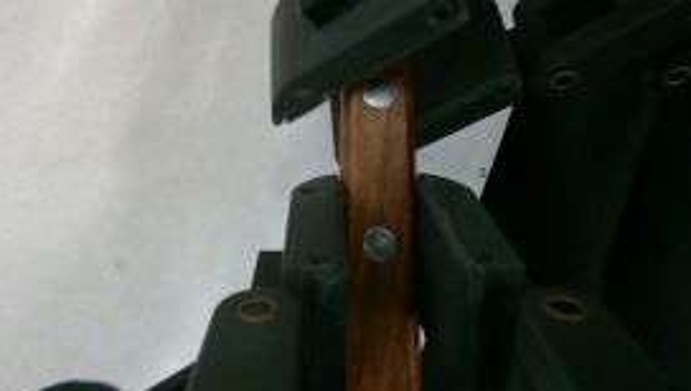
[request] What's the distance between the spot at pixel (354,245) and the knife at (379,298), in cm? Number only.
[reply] 0.9
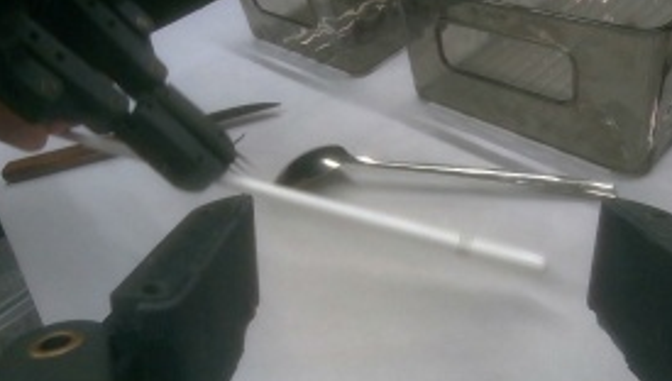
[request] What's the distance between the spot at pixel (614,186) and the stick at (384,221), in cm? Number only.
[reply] 11.0
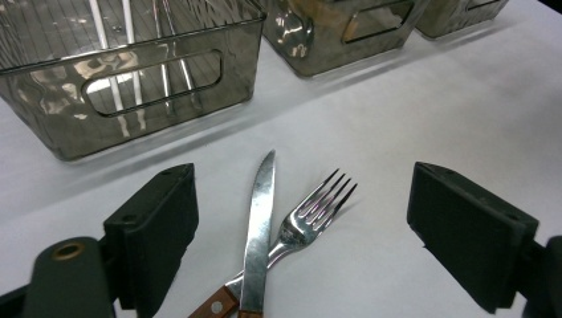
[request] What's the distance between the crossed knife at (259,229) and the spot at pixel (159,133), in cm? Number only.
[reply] 10.5
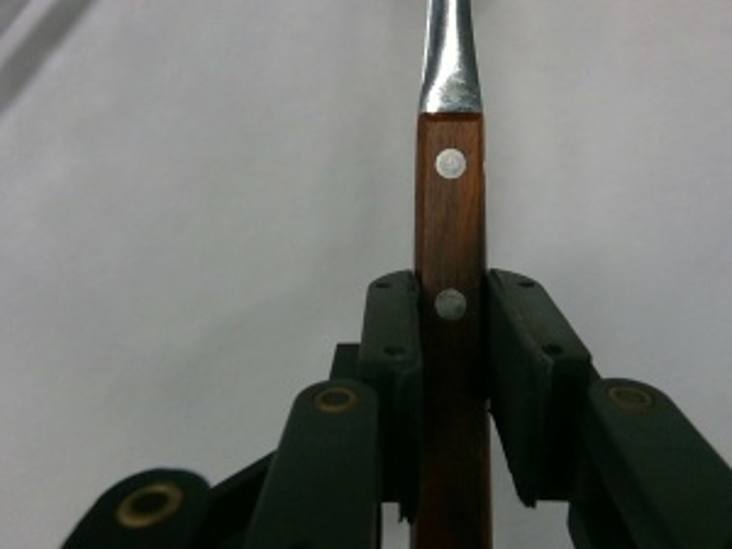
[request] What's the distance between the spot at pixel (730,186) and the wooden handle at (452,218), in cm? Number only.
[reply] 9.0
